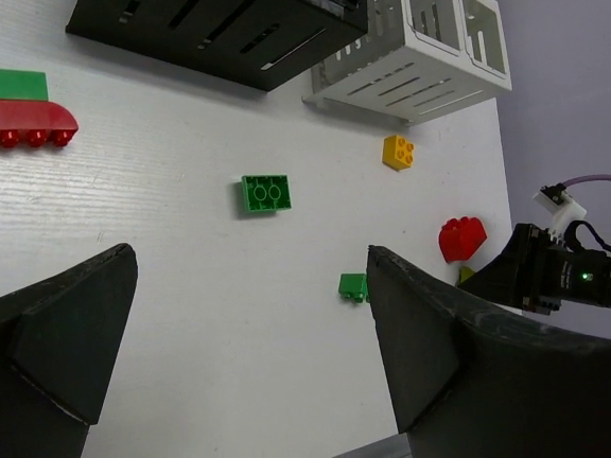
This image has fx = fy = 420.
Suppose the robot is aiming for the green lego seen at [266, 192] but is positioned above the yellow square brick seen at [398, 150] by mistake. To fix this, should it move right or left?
Left.
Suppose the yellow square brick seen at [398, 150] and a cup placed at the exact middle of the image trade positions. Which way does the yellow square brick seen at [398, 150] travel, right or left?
Left.
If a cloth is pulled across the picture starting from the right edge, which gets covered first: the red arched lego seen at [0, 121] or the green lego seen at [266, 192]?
The green lego.
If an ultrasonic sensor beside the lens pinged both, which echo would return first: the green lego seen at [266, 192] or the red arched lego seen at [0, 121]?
The red arched lego.
